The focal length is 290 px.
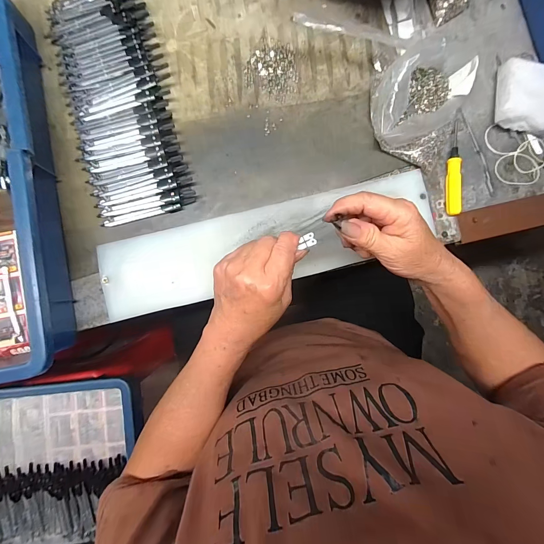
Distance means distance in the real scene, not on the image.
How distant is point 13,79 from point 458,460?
1.634ft

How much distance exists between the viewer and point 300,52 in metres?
0.37

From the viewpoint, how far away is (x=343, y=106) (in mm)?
374

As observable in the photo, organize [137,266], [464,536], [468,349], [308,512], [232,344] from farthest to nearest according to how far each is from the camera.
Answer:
[137,266]
[468,349]
[232,344]
[308,512]
[464,536]

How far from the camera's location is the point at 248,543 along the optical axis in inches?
6.86

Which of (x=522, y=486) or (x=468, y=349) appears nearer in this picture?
(x=522, y=486)

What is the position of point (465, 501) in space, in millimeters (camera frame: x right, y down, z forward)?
(110, 130, 167)

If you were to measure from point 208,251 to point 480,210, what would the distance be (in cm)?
34.3

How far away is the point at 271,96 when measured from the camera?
1.219 feet

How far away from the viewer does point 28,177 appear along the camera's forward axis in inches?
11.46

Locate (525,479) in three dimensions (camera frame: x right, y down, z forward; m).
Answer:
(0.147, 0.120, 0.171)

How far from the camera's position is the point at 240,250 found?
26.6 cm

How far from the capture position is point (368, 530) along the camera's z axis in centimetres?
16.7

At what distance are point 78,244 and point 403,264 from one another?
36.8cm

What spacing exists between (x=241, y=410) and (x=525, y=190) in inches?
16.76

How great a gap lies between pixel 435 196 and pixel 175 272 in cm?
33.5

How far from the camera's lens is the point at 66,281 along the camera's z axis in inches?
13.45

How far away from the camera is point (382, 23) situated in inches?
14.82

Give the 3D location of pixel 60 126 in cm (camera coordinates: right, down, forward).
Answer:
(-25.9, -17.9, 36.2)

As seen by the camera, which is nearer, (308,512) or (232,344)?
(308,512)

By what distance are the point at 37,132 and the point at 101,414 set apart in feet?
1.41

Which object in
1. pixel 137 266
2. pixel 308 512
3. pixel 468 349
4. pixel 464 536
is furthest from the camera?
pixel 137 266

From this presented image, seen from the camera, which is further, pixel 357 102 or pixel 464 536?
pixel 357 102
